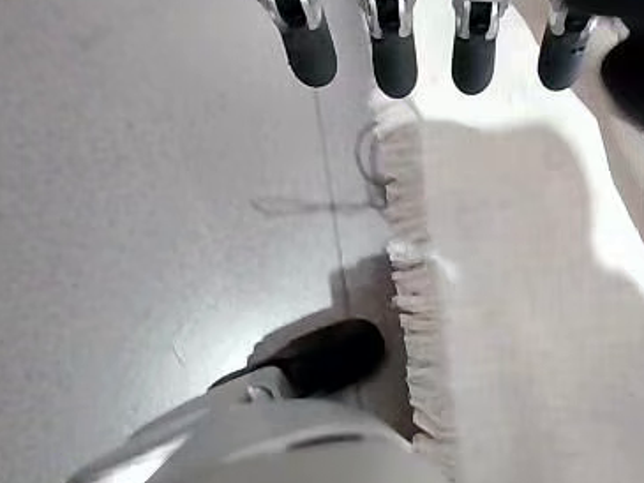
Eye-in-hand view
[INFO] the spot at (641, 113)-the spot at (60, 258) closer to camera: spot at (641, 113)
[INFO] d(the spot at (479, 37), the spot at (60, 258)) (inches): 22
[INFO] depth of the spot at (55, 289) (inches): 24
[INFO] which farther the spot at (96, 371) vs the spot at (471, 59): spot at (96, 371)
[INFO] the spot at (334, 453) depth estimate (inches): 7
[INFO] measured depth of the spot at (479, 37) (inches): 7
